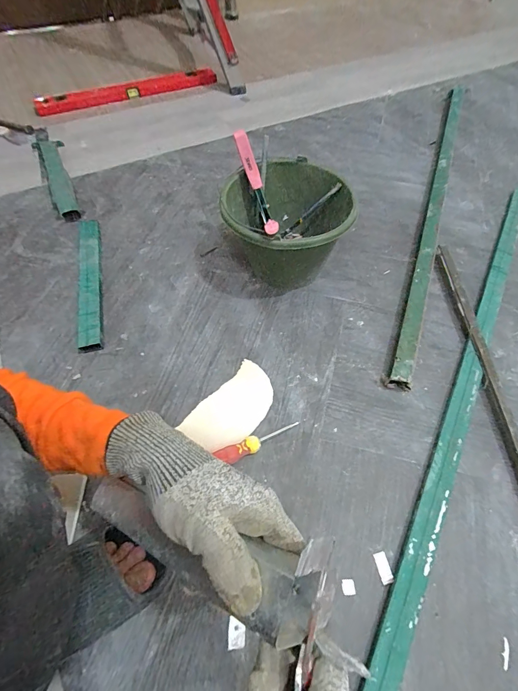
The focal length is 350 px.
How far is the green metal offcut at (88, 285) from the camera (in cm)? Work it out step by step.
Endpoints: (90, 219), (89, 351)
Actual span ≈ 27.6 cm
Apparent span = √((90 - 89)² + (351 - 219)²) = 132 px
Depth = focal length × actual span / apparent span = 350 × 27.6 / 132 = 73.2 cm
